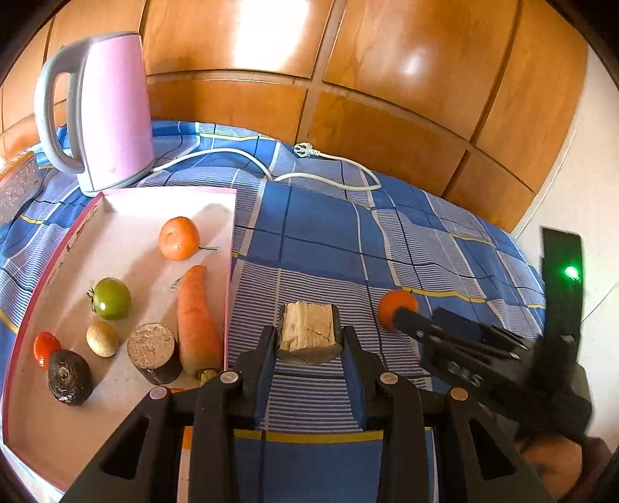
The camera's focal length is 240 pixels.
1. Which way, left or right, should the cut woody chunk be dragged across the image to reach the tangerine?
left
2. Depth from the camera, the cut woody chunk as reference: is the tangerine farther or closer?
farther
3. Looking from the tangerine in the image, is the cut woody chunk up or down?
down
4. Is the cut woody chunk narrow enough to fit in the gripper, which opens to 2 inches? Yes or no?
yes
